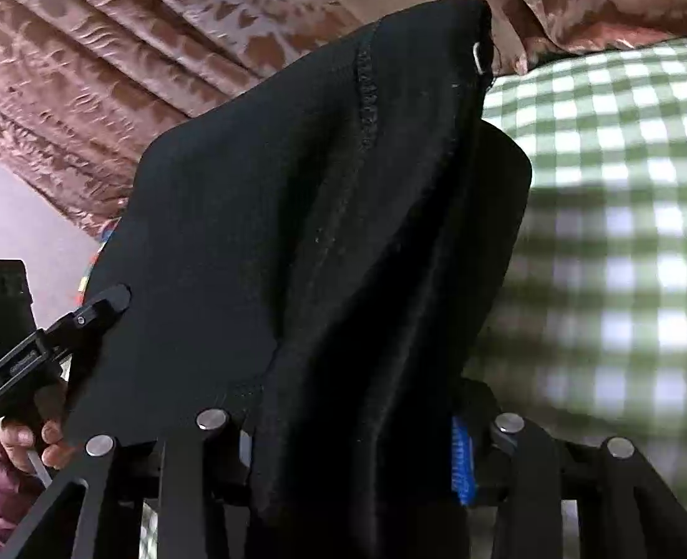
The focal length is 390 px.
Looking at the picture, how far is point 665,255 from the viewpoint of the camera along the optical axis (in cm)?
13.3

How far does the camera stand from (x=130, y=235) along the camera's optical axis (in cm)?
22.1

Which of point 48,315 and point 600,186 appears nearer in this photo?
point 600,186

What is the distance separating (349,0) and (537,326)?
0.252m

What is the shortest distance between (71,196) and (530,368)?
1.007 metres

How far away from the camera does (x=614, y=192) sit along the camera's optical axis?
16.2cm

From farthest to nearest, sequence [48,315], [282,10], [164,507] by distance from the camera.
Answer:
[48,315], [282,10], [164,507]

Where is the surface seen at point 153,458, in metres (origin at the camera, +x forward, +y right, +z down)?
(0.075, -0.045, 0.042)

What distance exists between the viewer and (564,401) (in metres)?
0.140

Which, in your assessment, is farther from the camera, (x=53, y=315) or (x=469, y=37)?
(x=53, y=315)

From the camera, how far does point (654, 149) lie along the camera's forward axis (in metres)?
0.150

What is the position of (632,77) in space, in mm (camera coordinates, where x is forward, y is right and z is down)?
(170, 187, -128)

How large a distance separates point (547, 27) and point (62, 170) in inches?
36.27

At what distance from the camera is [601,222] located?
16.3cm

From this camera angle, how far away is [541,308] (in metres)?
0.168

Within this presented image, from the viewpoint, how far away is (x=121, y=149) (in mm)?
508

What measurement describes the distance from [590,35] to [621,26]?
0.096 feet
